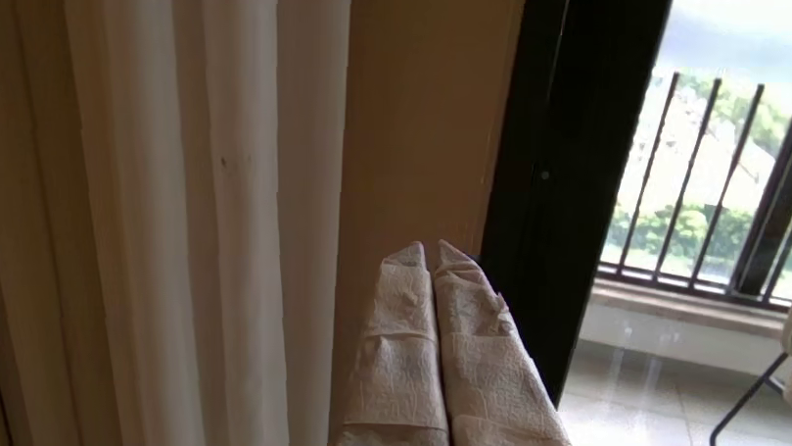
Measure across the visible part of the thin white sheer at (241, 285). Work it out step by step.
Actual span: about 17.3 cm
Edge pixels: (102, 285), (334, 285)
Apparent span = 334 - 102 = 232 px
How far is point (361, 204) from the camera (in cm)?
52.9
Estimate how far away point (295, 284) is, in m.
0.499
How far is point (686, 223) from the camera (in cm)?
209.1
